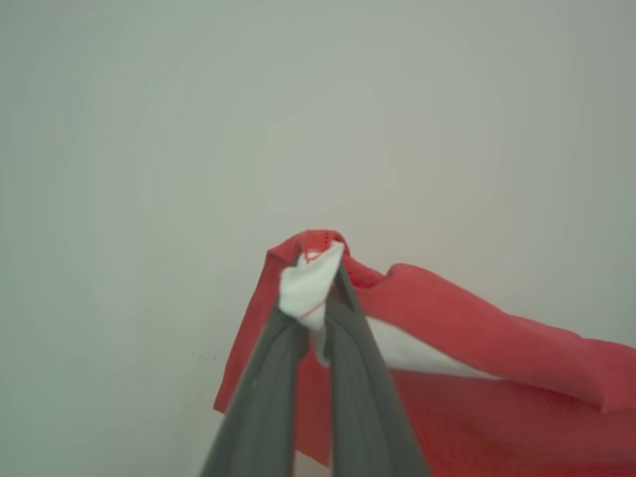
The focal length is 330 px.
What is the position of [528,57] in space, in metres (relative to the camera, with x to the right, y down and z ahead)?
(0.251, -0.217, 0.400)

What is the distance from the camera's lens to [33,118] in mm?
216

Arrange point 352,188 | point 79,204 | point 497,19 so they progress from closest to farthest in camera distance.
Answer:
1. point 79,204
2. point 352,188
3. point 497,19

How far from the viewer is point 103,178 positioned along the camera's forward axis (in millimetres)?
235

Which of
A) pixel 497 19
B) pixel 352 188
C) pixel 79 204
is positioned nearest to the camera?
pixel 79 204

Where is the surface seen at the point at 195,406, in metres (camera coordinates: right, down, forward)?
(-0.111, 0.152, 0.287)

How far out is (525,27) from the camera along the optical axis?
1.304 feet

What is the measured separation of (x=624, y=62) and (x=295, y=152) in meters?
0.461

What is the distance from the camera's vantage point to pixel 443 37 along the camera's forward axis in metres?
0.387

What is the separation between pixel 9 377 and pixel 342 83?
0.400 meters

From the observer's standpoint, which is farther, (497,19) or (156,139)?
(497,19)

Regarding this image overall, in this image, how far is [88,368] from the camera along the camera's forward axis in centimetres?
25.3

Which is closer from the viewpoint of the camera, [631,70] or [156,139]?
[156,139]

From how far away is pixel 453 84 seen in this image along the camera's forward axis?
0.376m

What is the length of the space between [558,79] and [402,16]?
20.6cm

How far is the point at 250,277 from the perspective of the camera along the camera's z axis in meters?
0.281

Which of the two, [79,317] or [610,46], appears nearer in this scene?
[79,317]

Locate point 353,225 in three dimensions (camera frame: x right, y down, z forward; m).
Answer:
(0.033, -0.012, 0.310)

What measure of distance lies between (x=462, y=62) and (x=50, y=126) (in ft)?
1.336

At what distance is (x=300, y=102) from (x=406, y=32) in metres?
0.169

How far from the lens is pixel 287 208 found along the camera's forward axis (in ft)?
0.924

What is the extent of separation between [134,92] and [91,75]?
0.029m

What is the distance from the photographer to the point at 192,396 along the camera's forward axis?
0.934ft
